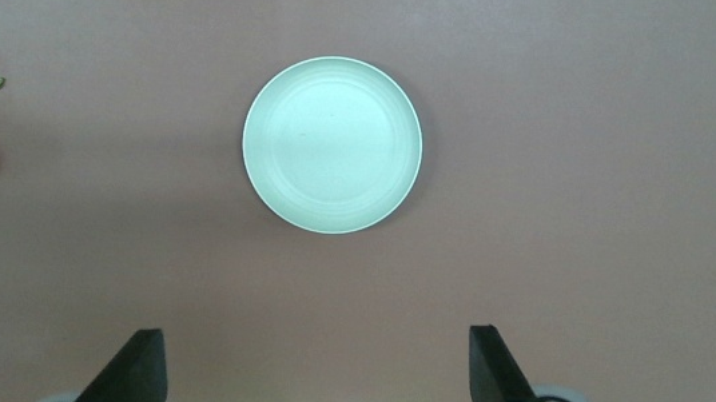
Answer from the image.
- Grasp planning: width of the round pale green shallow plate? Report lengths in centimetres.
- Side to side, the width of the round pale green shallow plate is about 22.4 centimetres.
